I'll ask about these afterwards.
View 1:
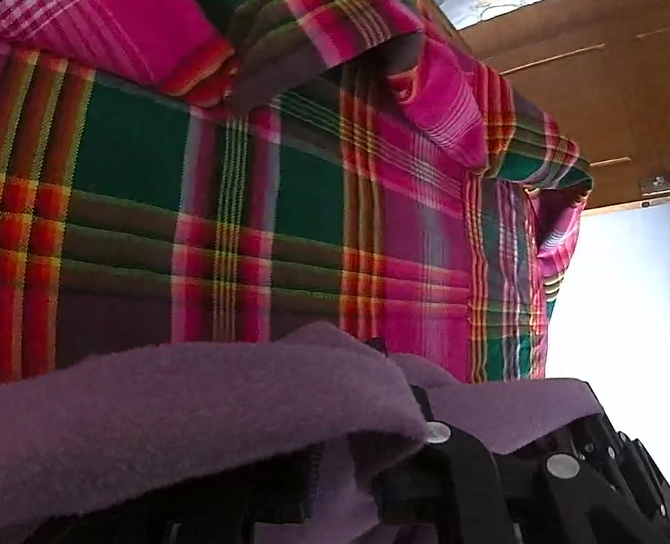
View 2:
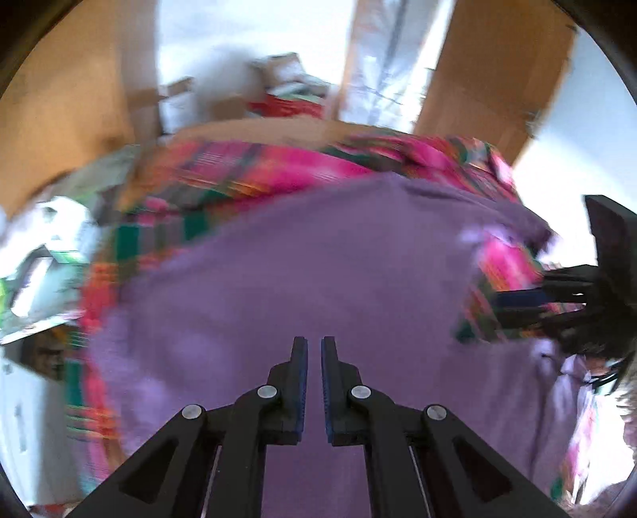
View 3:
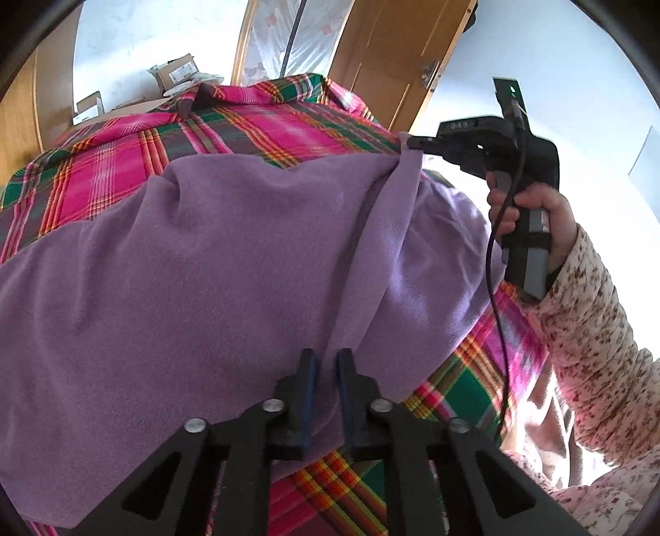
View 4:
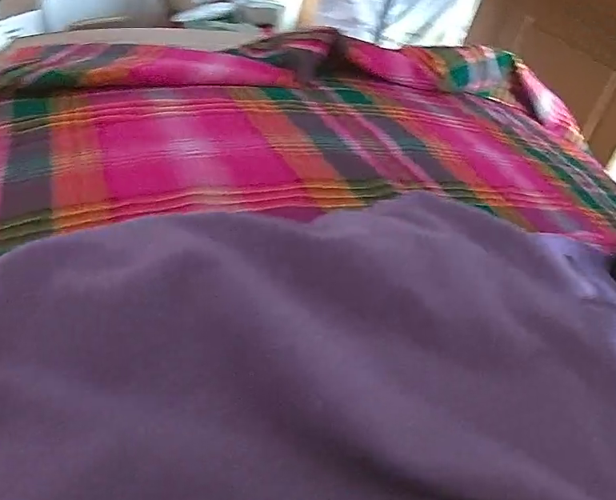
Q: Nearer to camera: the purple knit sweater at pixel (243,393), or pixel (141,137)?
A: The purple knit sweater at pixel (243,393)
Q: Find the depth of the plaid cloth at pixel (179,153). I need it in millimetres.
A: Roughly 304 mm
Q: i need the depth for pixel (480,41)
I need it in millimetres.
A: Roughly 1916 mm
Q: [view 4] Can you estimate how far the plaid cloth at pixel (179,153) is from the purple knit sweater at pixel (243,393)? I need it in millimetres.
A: Roughly 208 mm
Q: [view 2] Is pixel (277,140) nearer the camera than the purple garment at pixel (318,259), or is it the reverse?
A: The purple garment at pixel (318,259)
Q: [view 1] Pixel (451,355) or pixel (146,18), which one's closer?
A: Pixel (146,18)
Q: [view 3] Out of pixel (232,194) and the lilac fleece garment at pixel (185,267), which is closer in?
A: The lilac fleece garment at pixel (185,267)
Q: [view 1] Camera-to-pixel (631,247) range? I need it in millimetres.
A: Roughly 1137 mm
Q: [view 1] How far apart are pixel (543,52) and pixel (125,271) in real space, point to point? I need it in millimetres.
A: Roughly 1675 mm
